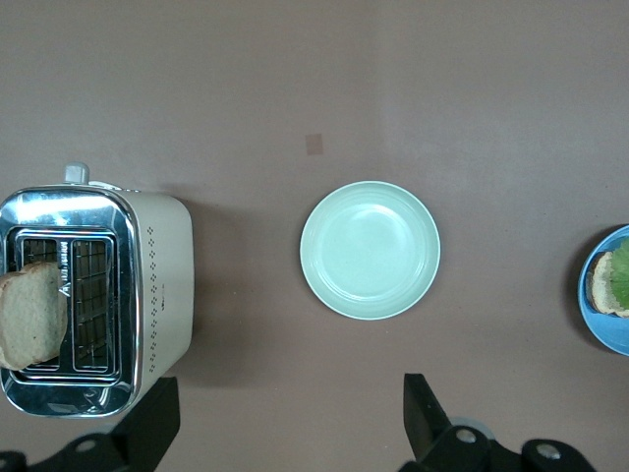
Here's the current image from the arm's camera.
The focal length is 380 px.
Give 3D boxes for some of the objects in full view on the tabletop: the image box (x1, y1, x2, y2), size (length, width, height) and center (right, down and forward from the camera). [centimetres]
mint green plate: [300, 181, 440, 320]; [19.5, 19.3, 2.1]; [8.0, 2.2, 55.3] cm

